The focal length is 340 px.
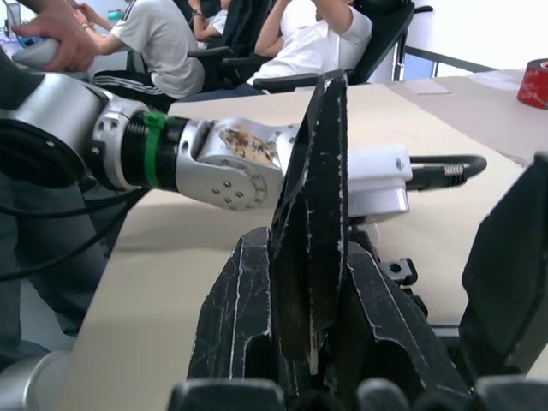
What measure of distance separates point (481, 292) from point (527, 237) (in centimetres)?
2.3

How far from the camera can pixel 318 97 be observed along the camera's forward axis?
67 mm

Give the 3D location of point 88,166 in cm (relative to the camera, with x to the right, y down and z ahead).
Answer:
(-13.0, -3.0, 23.2)

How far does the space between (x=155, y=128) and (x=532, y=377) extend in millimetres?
254

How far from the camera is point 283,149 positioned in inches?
8.74

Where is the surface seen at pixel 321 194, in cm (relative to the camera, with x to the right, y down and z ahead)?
(0.9, -0.3, 6.4)

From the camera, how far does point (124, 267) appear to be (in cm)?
24.9

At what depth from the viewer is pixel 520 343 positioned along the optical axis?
0.270ft

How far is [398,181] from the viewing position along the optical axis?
12.3 cm

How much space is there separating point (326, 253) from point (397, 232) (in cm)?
21.5

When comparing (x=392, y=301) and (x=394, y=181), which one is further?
(x=394, y=181)

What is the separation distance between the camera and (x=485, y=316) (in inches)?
3.60

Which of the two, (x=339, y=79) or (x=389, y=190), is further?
(x=389, y=190)

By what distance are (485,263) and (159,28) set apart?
1.991m

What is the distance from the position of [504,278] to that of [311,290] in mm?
52

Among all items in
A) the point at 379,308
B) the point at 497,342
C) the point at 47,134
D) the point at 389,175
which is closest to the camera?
the point at 379,308

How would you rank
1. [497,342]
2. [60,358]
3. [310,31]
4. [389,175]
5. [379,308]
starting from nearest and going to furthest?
1. [379,308]
2. [497,342]
3. [389,175]
4. [60,358]
5. [310,31]

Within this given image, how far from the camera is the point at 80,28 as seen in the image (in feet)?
1.886

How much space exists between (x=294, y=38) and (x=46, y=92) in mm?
1166

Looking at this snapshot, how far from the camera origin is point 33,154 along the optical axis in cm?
21.5

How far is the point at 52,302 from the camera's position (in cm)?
83.3

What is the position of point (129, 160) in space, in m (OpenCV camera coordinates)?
(-0.098, -0.033, 0.226)

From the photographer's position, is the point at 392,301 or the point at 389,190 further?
the point at 389,190
